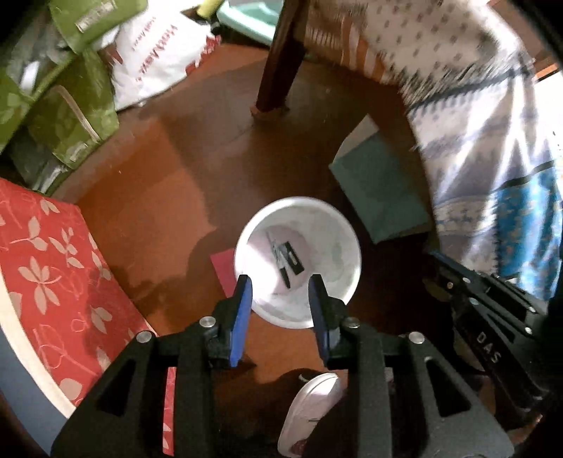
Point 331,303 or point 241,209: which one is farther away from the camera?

point 241,209

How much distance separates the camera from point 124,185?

40.3 centimetres

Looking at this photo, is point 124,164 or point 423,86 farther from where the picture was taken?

point 124,164

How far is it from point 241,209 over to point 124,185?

29.4 centimetres

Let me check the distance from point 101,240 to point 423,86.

62.1 centimetres

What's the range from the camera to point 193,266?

42.9 centimetres

